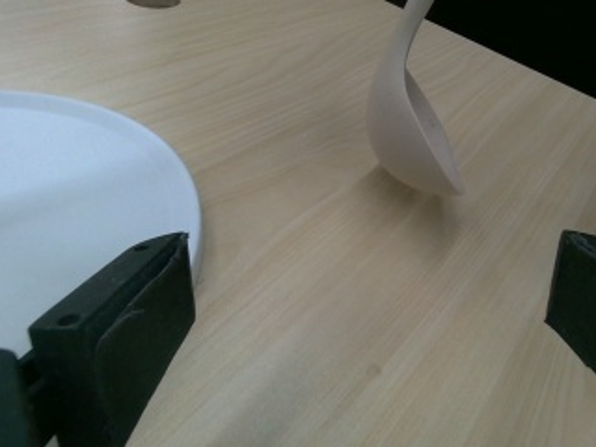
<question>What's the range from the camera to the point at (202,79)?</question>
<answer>Estimated at 30.3 cm.</answer>
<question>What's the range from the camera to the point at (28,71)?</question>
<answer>Estimated at 27.9 cm.</answer>
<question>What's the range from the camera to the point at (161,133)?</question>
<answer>Estimated at 25.4 cm.</answer>
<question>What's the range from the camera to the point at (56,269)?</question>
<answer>Estimated at 16.9 cm.</answer>
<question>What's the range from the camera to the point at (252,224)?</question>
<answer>Estimated at 21.2 cm.</answer>
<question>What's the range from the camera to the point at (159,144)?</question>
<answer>Estimated at 22.8 cm.</answer>
